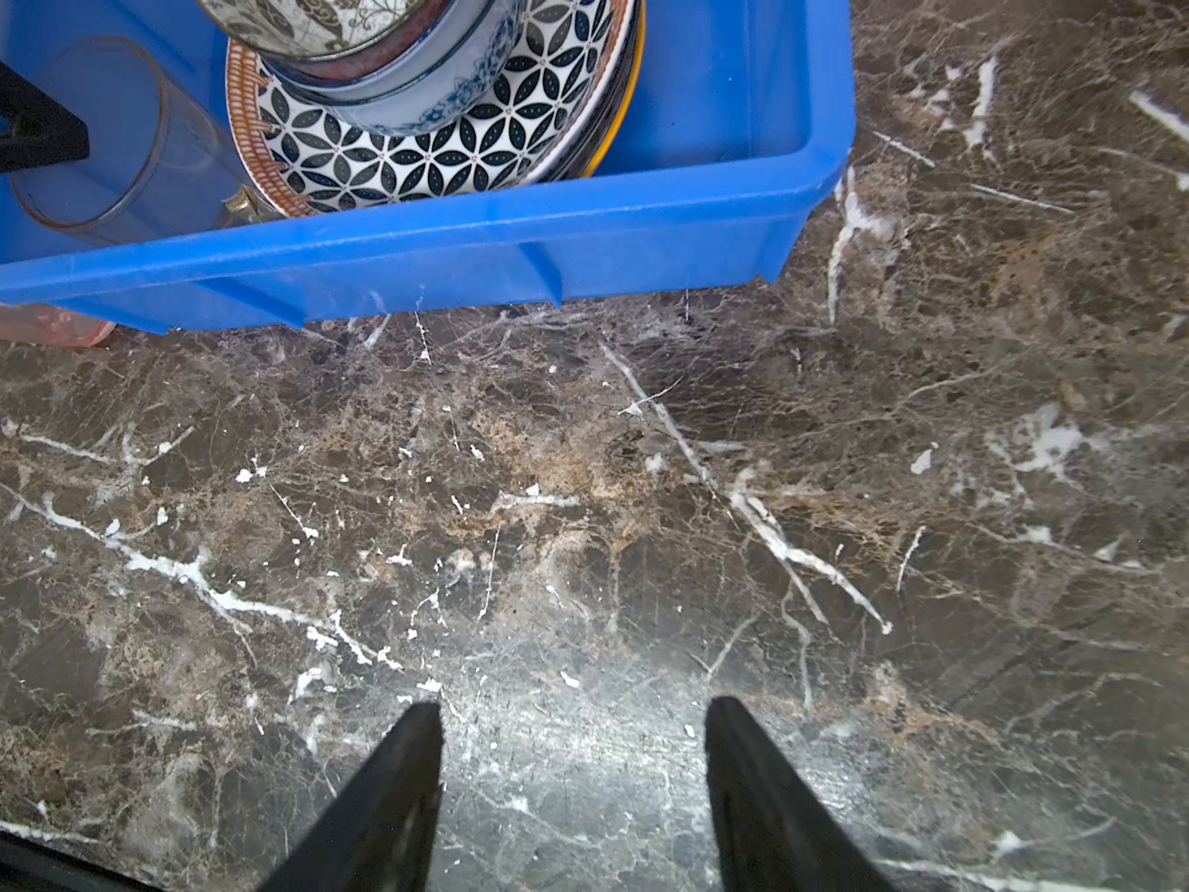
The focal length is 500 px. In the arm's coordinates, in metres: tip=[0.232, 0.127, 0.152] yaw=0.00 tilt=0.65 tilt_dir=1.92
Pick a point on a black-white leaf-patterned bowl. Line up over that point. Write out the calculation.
Black-white leaf-patterned bowl: at (319, 165)
Spot straight below the gripper: (647, 600)
Error right in the picture: about -0.154 m
Error up in the picture: about 0.201 m
Picture right, in the arm's axes = (cos(yaw), sin(yaw)) = (cos(0.00), sin(0.00)) = (1.000, 0.000)
Picture up, in the arm's axes = (-sin(yaw), cos(yaw)) = (0.000, 1.000)
Move = error right * picture right + error up * picture up = -0.154 * (1.000, 0.000) + 0.201 * (0.000, 1.000) = (-0.154, 0.201) m
Target = tip + move = (0.232, 0.127) + (-0.154, 0.201) = (0.078, 0.328) m
Length of the move = sqrt((-0.154)^2 + 0.201^2) = 0.253 m
Lined up to begin with (within 0.02 m)? 0.253 >= 0.02, so no
